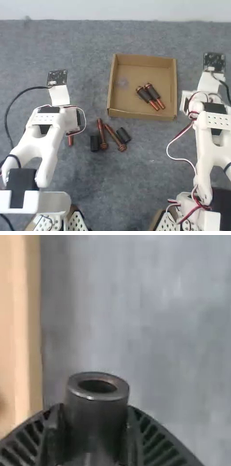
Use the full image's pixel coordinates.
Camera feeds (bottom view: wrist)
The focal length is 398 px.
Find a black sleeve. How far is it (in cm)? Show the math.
Pixel: (91, 464)
Opposite edges: (66, 434), (125, 439)
Apparent span = √((125 - 66)² + (439 - 434)²) = 59 px
Real span ≈ 1.8 cm
Depth = focal length · real span / apparent span = 398 · 1.8 / 59 = 12.1 cm
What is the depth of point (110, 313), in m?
0.191
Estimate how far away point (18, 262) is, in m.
0.153
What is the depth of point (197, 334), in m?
0.189
